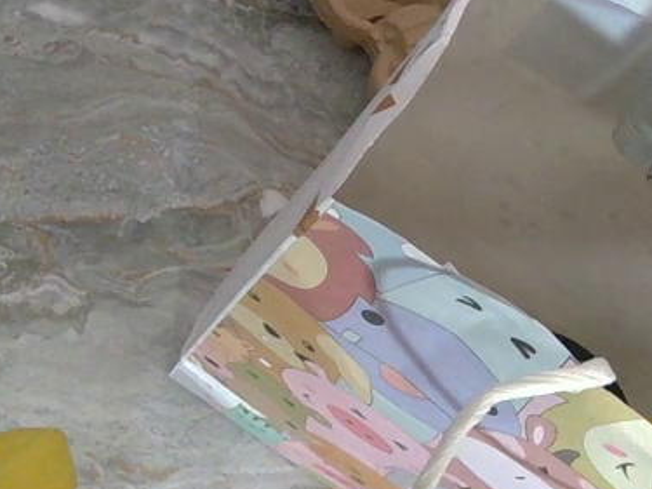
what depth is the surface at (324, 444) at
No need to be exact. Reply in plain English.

I'd estimate 31 centimetres.

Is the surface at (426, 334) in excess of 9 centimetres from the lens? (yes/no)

yes

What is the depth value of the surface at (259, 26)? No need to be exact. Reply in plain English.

The surface at (259, 26) sits about 46 centimetres away.

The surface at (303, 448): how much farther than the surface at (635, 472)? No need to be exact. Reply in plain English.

18 centimetres behind.

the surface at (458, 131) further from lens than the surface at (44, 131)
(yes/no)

no

